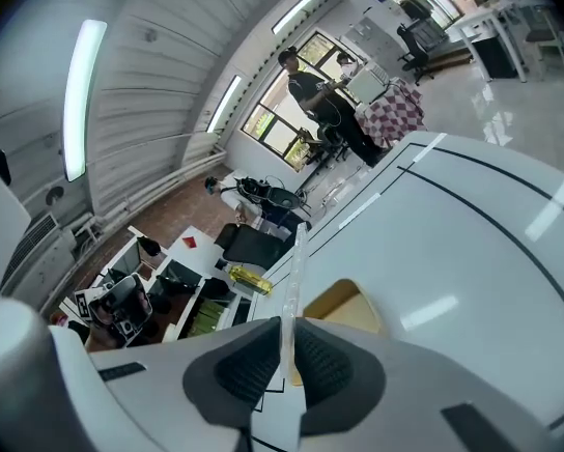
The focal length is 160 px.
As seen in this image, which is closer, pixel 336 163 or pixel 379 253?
pixel 379 253

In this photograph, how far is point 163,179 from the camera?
2.40 metres

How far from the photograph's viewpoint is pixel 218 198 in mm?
3635

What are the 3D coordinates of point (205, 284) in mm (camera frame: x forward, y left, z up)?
(1523, 817, -613)

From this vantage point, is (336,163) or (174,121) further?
(336,163)

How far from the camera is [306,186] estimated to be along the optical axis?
468.2 centimetres

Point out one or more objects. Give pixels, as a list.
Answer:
- thin clear strip (294, 273)

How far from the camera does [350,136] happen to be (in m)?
1.74

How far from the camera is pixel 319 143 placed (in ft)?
11.29

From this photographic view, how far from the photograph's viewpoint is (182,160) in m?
2.92

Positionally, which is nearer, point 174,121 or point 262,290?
point 262,290

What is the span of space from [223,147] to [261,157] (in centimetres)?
123.0

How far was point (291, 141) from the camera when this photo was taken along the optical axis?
4584 mm

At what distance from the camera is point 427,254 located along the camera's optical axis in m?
0.16

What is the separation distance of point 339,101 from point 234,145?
382.3 cm

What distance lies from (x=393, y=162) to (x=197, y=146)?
14.376ft

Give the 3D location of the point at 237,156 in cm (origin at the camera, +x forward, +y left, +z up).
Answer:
(469.7, 137.2, 219.9)

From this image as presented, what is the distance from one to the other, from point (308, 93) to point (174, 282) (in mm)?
2422
